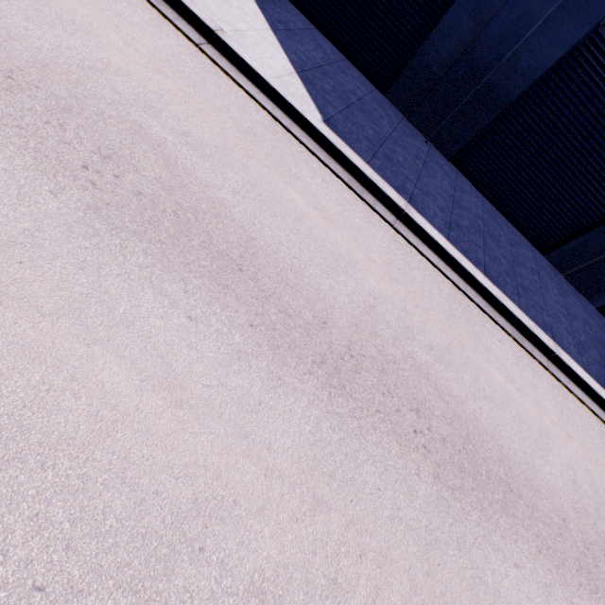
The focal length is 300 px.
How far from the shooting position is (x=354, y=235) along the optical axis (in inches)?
214

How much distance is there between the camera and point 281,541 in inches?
102

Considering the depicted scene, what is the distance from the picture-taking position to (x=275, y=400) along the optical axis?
3.15 metres

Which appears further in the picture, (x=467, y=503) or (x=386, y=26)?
(x=386, y=26)

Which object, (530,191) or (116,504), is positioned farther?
(530,191)

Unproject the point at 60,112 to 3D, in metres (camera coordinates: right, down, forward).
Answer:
(-2.73, -2.14, 3.42)

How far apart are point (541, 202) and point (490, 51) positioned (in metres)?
5.04

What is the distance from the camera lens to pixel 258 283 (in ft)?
12.4

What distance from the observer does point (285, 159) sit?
5426 millimetres

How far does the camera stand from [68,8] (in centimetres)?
429

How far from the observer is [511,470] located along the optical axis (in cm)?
466

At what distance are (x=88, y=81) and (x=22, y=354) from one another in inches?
143

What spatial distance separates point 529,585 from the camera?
3.78 metres

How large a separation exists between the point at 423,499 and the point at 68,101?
626 centimetres

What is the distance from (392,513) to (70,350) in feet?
11.5

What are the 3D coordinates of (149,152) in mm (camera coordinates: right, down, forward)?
(-1933, -1897, 3830)

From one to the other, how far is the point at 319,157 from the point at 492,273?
5.06 meters

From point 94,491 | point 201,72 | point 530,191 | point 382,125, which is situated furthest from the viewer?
point 530,191

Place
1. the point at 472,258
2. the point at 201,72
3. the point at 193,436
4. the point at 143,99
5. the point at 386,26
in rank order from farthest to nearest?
the point at 386,26 > the point at 472,258 > the point at 201,72 > the point at 143,99 > the point at 193,436

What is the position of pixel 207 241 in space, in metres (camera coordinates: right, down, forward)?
(-1.15, -0.74, 3.65)

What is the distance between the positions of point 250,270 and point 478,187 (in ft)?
34.2

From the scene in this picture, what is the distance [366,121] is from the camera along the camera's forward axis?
7754 millimetres

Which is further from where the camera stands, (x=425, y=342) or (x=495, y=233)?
(x=495, y=233)
